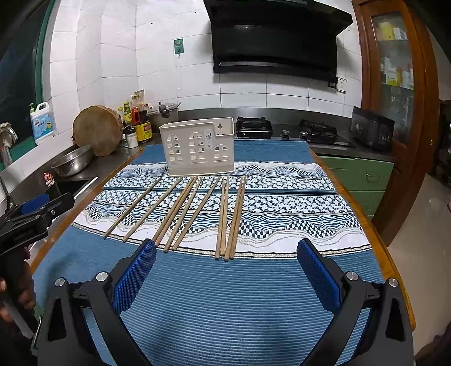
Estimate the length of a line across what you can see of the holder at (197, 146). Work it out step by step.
True span ≈ 19.0 cm
Opposite edges: (163, 150), (234, 144)
Span in pixels = sqrt((234 - 163)^2 + (150 - 144)^2) = 71 px
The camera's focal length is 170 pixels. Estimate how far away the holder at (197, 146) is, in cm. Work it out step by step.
Distance from the camera = focal length * true span / span in pixels = 170 * 19.0 / 71 = 45.5 cm
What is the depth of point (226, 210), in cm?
34.0
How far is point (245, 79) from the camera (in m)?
1.03
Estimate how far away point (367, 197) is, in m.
0.85
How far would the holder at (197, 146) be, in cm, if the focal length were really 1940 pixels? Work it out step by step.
Distance from the camera = focal length * true span / span in pixels = 1940 * 19.0 / 71 = 519.2 cm
